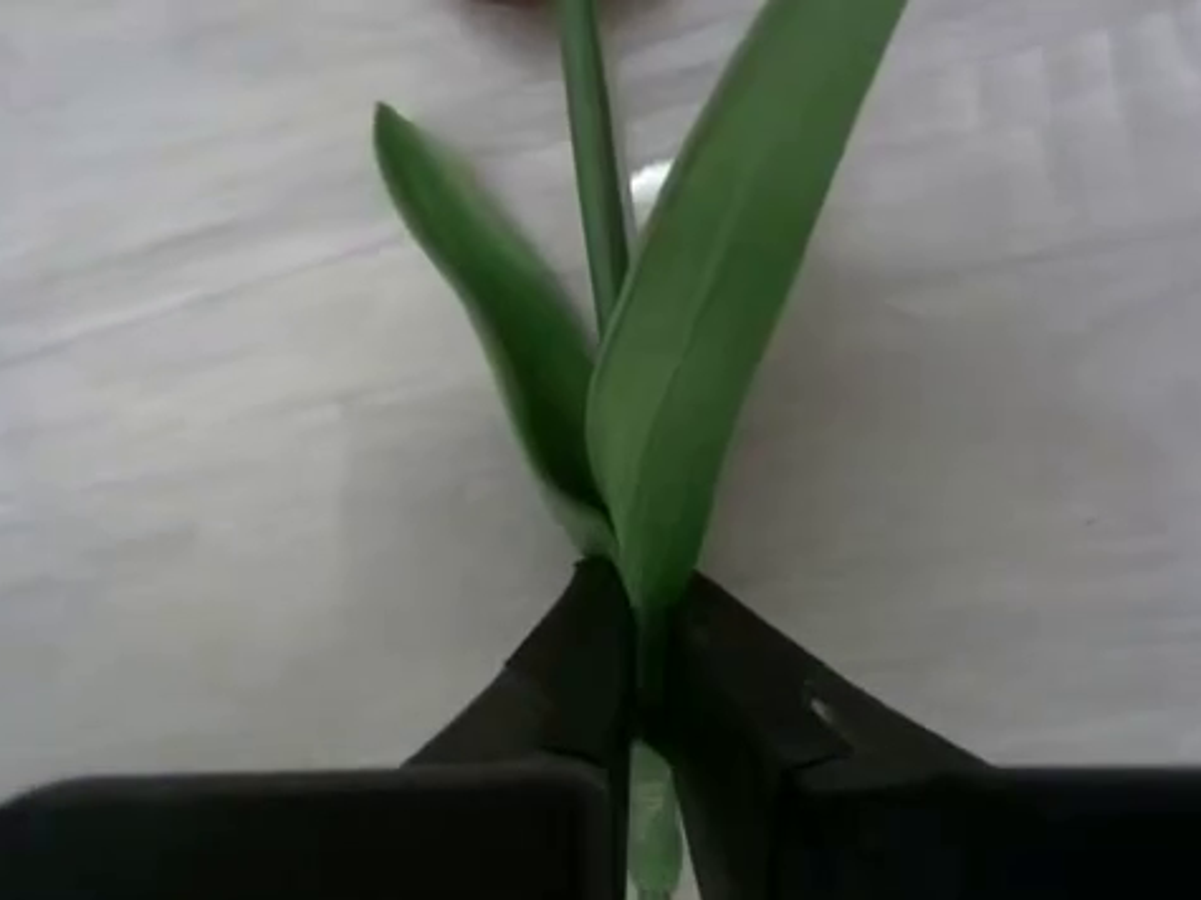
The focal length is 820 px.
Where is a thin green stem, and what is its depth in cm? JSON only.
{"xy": [592, 125], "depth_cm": 10.3}
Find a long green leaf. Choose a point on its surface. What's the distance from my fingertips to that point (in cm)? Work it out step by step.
Where the fingertips would meet: at (645, 607), depth ≈ 11.0 cm
Long green leaf: at (486, 256), depth ≈ 10.7 cm
Forward = object depth - fingertip depth = 10.7 - 11.0 = -0.3 cm
Right of the fingertips ≈ -2.1 cm
Down from the fingertips ≈ -4.6 cm
Distance = √(forward² + right² + down²) = √((-0.3)² + (-2.1)² + (-4.6)²) = 5.1 cm
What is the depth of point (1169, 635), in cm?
10.4
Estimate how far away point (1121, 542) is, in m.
0.103
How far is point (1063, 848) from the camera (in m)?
0.035
